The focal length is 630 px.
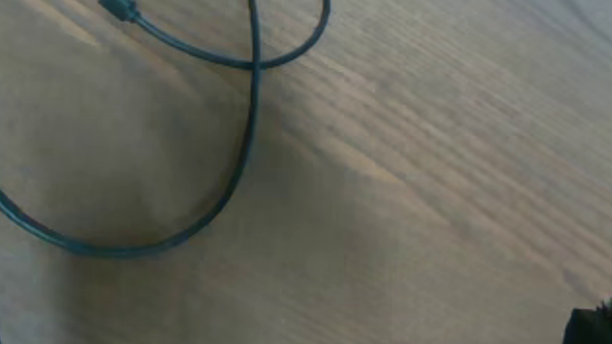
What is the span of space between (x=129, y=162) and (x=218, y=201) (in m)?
0.050

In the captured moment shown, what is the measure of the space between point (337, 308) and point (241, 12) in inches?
7.08

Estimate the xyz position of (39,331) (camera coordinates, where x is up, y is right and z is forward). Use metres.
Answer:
(-0.069, -0.116, 0.278)

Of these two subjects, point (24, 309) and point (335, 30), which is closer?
point (24, 309)

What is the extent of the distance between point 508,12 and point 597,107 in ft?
0.311

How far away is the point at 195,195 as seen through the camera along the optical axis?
325 millimetres

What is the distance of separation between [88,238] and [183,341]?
0.215ft

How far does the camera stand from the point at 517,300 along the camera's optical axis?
377mm

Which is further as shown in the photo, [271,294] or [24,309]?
[271,294]

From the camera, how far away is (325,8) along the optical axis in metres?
0.401

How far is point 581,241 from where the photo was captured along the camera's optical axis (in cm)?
41.1

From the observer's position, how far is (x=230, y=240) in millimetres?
325

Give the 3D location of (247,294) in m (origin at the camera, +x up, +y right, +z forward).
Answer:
(-0.060, -0.029, 0.318)

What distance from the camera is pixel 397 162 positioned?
380mm

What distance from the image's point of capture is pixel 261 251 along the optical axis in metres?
0.328

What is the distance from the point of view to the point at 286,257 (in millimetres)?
333

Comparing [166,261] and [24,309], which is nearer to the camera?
[24,309]

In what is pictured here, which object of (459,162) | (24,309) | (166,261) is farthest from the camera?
(459,162)

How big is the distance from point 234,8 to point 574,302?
0.271 meters

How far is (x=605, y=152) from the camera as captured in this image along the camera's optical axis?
0.450 meters

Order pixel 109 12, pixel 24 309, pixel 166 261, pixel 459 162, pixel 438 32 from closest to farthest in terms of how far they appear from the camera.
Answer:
pixel 24 309, pixel 166 261, pixel 109 12, pixel 459 162, pixel 438 32

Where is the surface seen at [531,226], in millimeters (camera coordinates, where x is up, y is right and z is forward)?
(-33, 139, 400)

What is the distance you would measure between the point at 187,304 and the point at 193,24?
0.158 metres
